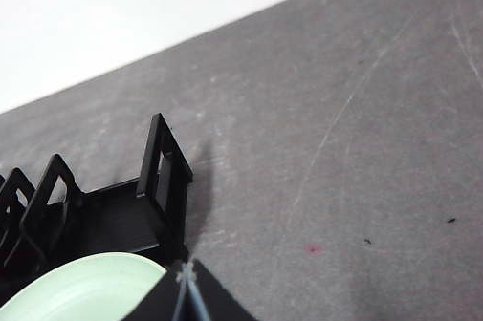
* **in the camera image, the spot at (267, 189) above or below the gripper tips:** Above
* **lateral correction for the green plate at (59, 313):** Left
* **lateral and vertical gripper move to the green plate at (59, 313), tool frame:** 4.1 in to the left, 6.0 in down
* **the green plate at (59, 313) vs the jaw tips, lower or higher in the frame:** Lower
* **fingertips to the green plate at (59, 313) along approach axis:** 7.0 in
